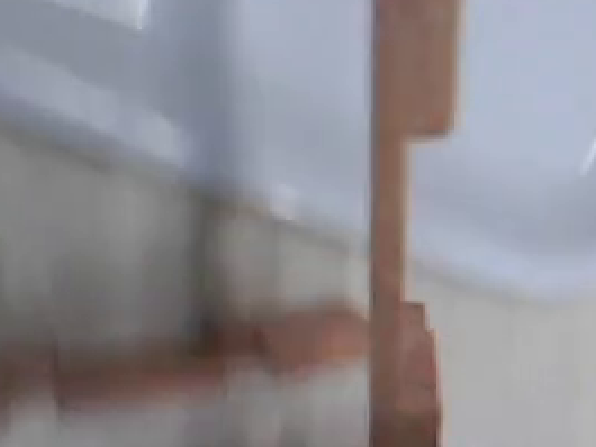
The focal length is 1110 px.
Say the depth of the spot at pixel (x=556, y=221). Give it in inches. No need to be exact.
~8 inches.
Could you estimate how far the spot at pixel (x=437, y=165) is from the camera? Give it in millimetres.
~191 millimetres.
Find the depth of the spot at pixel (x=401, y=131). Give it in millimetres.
~94 millimetres.
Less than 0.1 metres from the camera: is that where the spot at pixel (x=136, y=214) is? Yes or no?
No.
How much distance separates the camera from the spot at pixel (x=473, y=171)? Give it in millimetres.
~193 millimetres.
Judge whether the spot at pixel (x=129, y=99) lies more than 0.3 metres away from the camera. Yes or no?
No.
